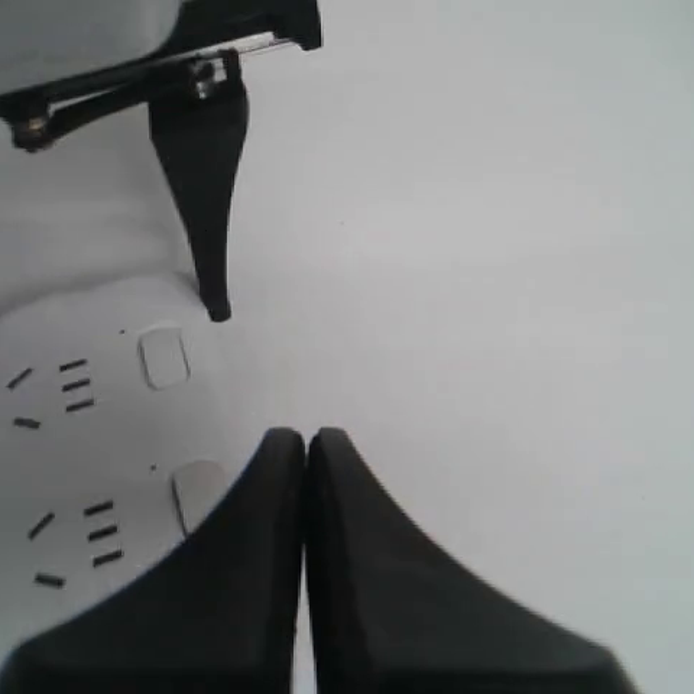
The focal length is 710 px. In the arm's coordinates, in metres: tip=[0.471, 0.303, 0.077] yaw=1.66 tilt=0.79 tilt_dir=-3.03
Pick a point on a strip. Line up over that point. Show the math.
Strip: pixel (65, 463)
Where the gripper would land: (299, 567)
Error right in the picture ≈ -0.062 m
Error up in the picture ≈ 0.024 m
Picture right, in the arm's axes = (cos(yaw), sin(yaw)) = (cos(1.66), sin(1.66)) = (-0.089, 0.996)
Picture up, in the arm's axes = (-sin(yaw), cos(yaw)) = (-0.996, -0.089)
Move = error right * picture right + error up * picture up = -0.062 * (-0.089, 0.996) + 0.024 * (-0.996, -0.089) = (-0.018, -0.064) m
Goal = tip + move = (0.471, 0.303) + (-0.018, -0.064) = (0.453, 0.239) m
Distance to move = sqrt((-0.018)^2 + (-0.064)^2) = 0.066 m
Already lined up (within 0.02 m)? 0.066 >= 0.02, so no
